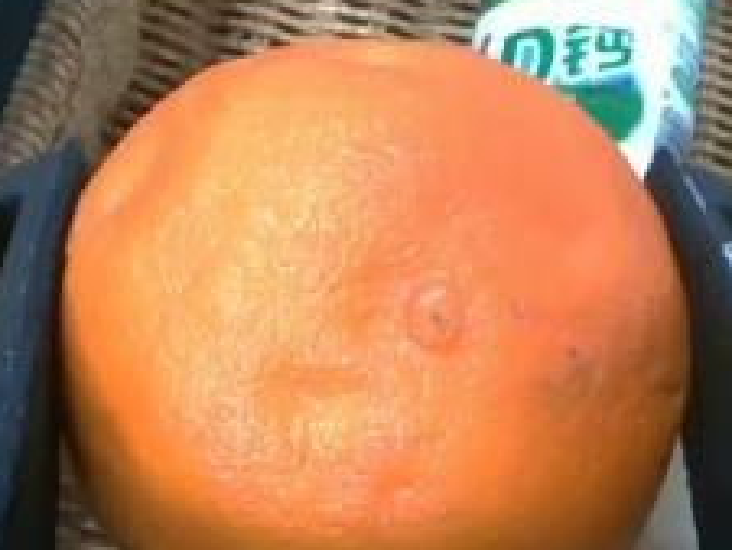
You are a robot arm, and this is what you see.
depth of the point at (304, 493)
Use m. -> 0.093 m
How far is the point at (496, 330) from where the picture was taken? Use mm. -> 97 mm
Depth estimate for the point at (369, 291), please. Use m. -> 0.097 m
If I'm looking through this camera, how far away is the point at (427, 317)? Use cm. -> 9.7 cm
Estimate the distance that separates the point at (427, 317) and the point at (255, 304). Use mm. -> 16 mm
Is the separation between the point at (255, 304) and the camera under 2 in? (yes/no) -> no
